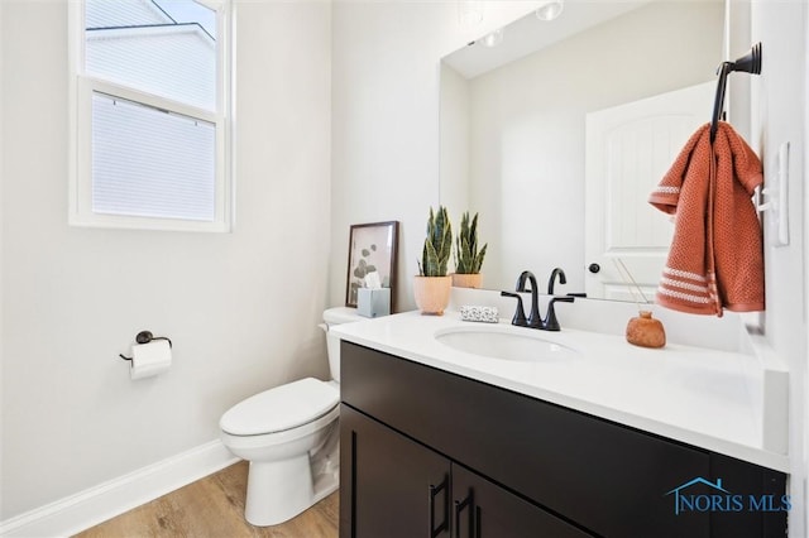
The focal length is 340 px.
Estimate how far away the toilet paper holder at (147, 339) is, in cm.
148.4
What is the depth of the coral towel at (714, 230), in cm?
64.1
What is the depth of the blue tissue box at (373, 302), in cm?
160.8
